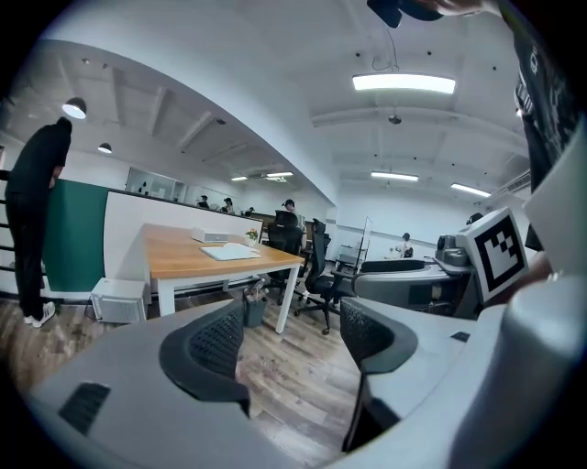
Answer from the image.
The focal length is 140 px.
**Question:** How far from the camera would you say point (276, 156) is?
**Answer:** That's 7 feet.

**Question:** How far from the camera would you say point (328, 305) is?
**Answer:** That's 5 feet.

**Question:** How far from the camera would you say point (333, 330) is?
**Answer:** That's 4 feet.

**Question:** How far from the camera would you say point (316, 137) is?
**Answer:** That's 10 feet.

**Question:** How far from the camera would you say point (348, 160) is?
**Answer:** That's 13 feet.

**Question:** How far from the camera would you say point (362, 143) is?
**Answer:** That's 10 feet.

